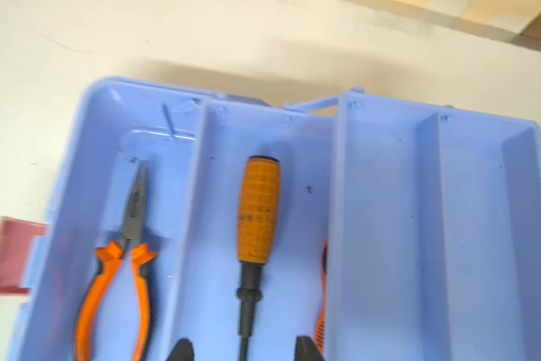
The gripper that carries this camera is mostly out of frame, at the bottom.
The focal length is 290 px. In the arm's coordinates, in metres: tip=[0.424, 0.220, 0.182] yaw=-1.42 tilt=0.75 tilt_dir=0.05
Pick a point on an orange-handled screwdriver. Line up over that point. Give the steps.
Orange-handled screwdriver: at (258, 213)
Spot straight below the gripper: (224, 316)
Error right in the image ≈ 0.019 m
Error up in the image ≈ 0.059 m
Image right, in the arm's axes = (cos(yaw), sin(yaw)) = (cos(-1.42), sin(-1.42)) = (0.150, -0.989)
Image up, in the arm's axes = (-sin(yaw), cos(yaw)) = (0.989, 0.150)
Move = error right · image right + error up · image up = 0.019 · (0.150, -0.989) + 0.059 · (0.989, 0.150) = (0.061, -0.010) m
Target = tip + move = (0.424, 0.220) + (0.061, -0.010) = (0.485, 0.210) m
Length of the move = √(0.061² + (-0.010)²) = 0.062 m
Lined up before the move (within 0.02 m)? 0.062 ≥ 0.02, so no
